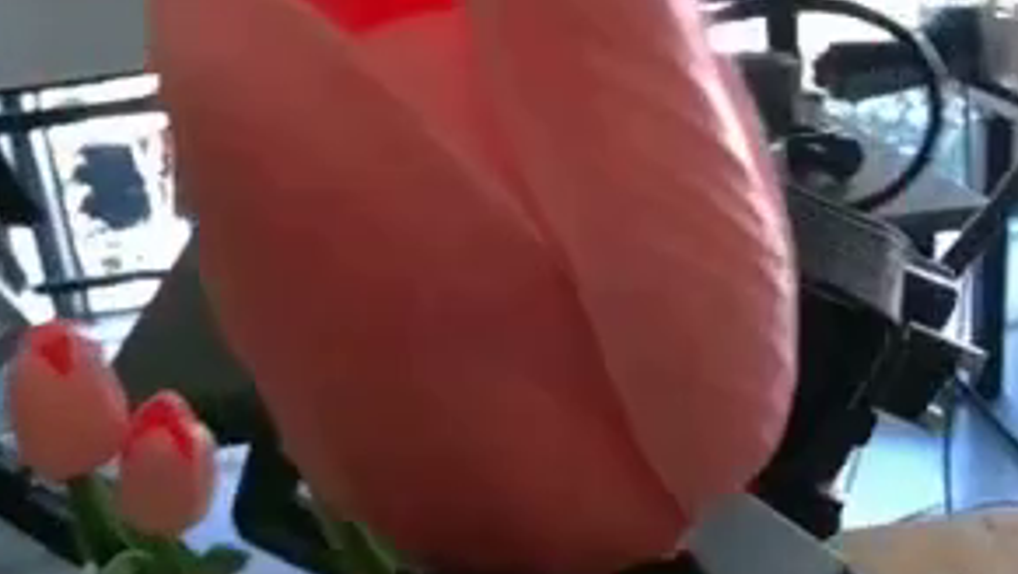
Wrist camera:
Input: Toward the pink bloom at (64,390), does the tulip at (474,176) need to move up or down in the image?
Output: down
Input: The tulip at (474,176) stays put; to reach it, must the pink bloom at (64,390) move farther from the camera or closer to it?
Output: closer
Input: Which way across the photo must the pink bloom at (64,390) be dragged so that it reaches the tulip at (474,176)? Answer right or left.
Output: right
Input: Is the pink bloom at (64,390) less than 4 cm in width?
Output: yes
